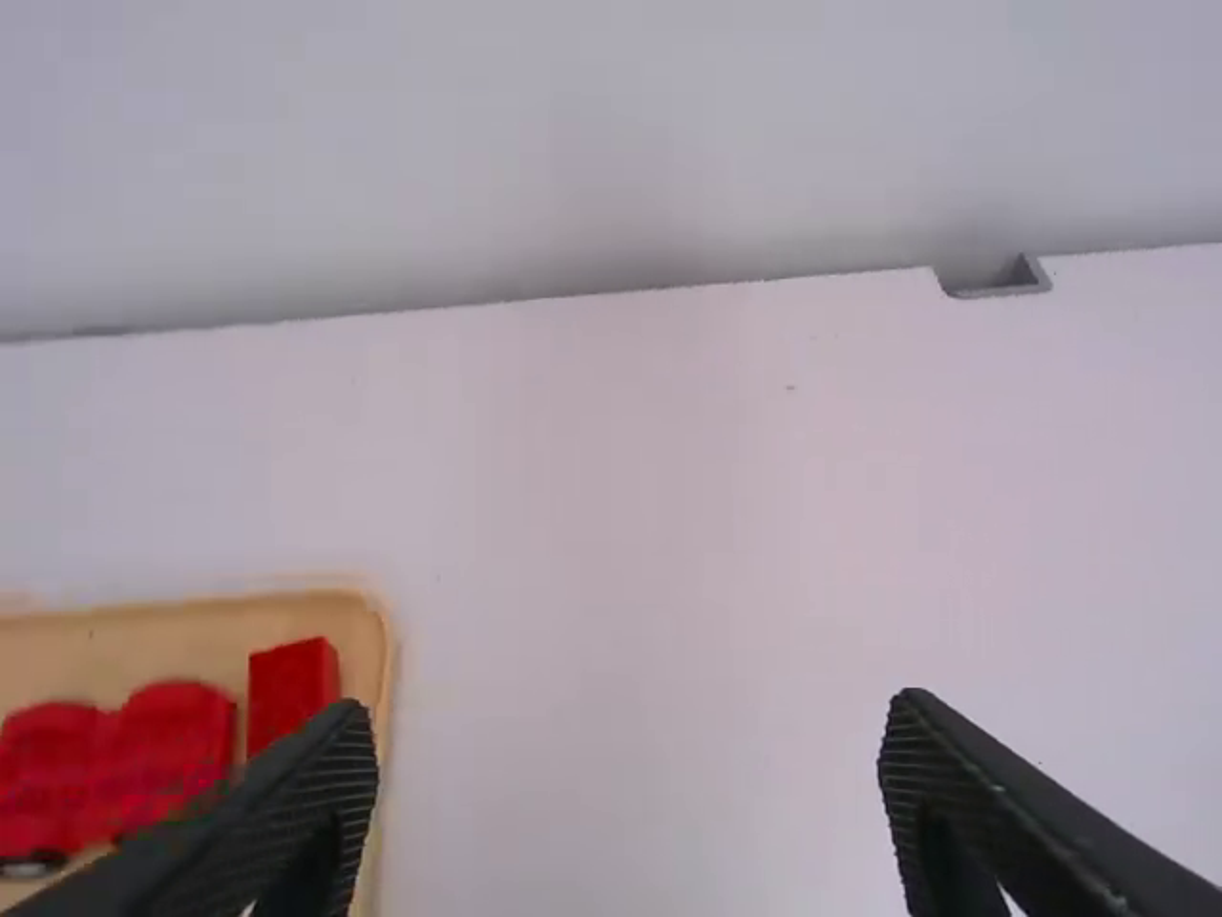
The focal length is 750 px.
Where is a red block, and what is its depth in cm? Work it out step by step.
Pixel: (294, 677)
Edges: (249, 697), (338, 697)
Size in pixels = 338 − 249 = 89 px
Physical size ≈ 3.5 cm
Distance from the camera = focal length × physical size ÷ size in pixels = 750 × 3.5 ÷ 89 = 29.5 cm
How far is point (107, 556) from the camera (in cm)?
36.9
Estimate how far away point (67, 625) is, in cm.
34.5
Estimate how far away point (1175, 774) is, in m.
0.29
